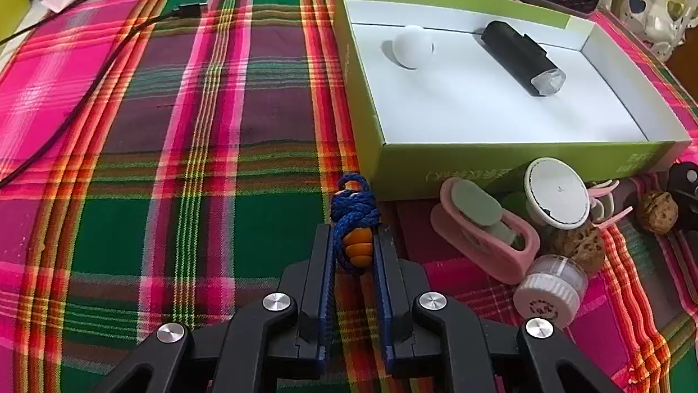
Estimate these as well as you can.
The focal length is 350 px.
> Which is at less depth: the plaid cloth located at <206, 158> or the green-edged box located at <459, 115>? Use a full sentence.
Weighing the plaid cloth located at <206, 158> against the green-edged box located at <459, 115> for camera distance, the nearer is the plaid cloth.
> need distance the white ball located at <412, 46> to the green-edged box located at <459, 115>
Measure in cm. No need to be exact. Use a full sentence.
In the real scene, the white ball located at <412, 46> and the green-edged box located at <459, 115> are separated by 5 cm, point to point.
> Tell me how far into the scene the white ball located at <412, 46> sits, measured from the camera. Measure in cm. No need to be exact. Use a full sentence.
In this image, the depth of the white ball located at <412, 46> is roughly 19 cm.
